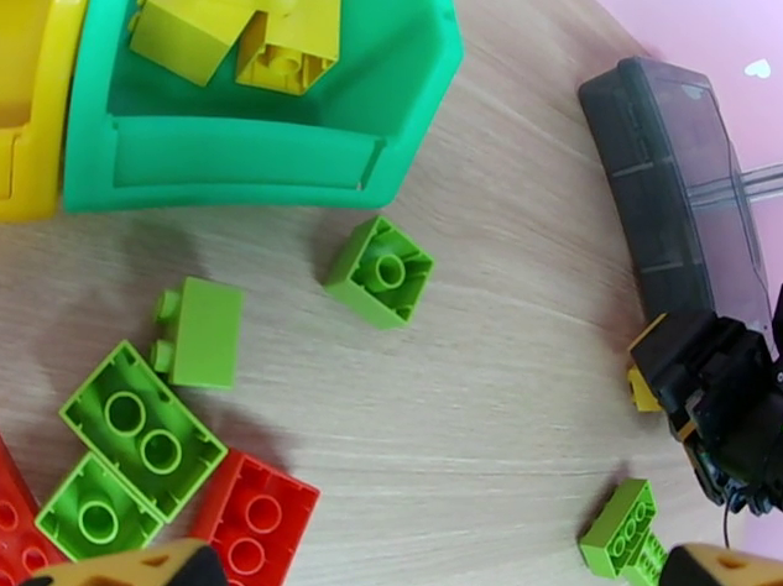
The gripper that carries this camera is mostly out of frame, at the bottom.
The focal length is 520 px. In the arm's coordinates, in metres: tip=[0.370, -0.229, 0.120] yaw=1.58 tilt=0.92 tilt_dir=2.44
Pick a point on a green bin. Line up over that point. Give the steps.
Green bin: at (249, 161)
Where the gripper would land: (268, 505)
Offset right in the picture ≈ -0.020 m
Offset up in the picture ≈ 0.106 m
Picture right, in the arm's axes = (cos(yaw), sin(yaw)) = (cos(1.58), sin(1.58)) = (-0.009, 1.000)
Picture up, in the arm's axes = (-sin(yaw), cos(yaw)) = (-1.000, -0.009)
Move = offset right × picture right + offset up × picture up = -0.020 × (-0.009, 1.000) + 0.106 × (-1.000, -0.009) = (-0.106, -0.021) m
New position = tip + move = (0.370, -0.229) + (-0.106, -0.021) = (0.264, -0.250) m
Distance to move = √((-0.106)² + (-0.021)²) = 0.108 m
Lined up already (within 0.02 m)? 0.108 ≥ 0.02, so no
